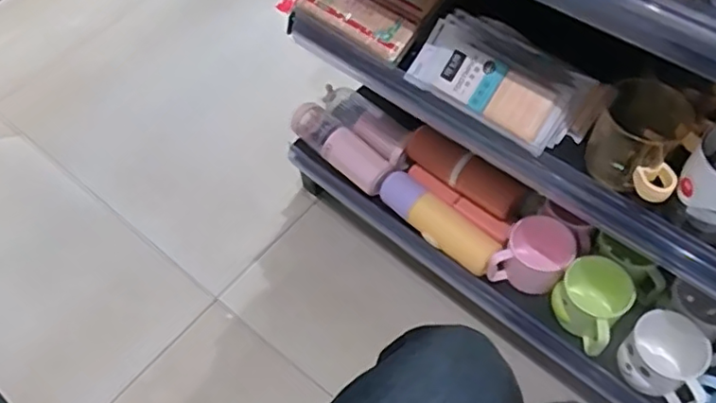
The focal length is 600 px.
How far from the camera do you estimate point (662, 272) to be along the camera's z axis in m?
0.833

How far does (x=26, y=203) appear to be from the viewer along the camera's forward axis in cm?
144.5

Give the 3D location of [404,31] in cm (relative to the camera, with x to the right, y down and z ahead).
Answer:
(6.1, -22.4, 79.2)

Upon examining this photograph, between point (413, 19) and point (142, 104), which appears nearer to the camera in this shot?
point (413, 19)

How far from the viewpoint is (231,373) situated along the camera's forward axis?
109.8 centimetres

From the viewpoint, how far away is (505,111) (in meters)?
0.719

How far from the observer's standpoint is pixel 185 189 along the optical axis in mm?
1497

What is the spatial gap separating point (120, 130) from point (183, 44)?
257 mm

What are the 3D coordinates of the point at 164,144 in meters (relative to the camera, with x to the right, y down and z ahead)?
(-0.478, -0.141, 1.479)

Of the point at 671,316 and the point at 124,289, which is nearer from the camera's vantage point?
the point at 671,316

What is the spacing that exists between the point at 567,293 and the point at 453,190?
0.760 ft

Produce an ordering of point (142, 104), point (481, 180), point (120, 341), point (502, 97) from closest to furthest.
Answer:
1. point (502, 97)
2. point (481, 180)
3. point (120, 341)
4. point (142, 104)

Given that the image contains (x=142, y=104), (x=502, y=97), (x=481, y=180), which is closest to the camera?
(x=502, y=97)

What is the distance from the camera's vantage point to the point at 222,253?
1.493 metres

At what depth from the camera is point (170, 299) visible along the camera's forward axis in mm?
1113

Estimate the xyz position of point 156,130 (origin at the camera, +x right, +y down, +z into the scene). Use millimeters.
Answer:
(-491, -174, 1461)

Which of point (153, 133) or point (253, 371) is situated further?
point (153, 133)

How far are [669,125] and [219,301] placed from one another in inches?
31.80

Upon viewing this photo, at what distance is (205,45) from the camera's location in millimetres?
1453

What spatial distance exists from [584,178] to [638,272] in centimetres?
22.7

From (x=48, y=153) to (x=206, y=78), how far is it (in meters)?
0.409

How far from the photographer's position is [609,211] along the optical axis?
33.05 inches

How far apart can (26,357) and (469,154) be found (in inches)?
33.68
